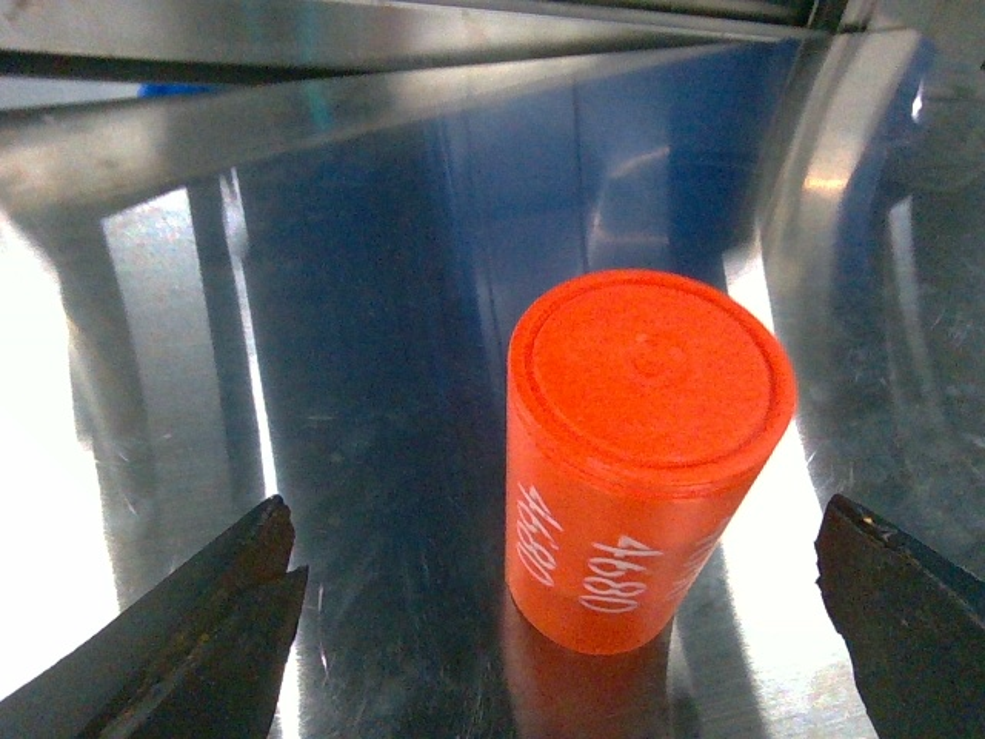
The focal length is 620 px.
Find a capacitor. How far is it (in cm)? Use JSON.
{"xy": [647, 462], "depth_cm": 9.2}
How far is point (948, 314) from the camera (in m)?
0.247
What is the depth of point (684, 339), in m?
0.107
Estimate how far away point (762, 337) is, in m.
0.107
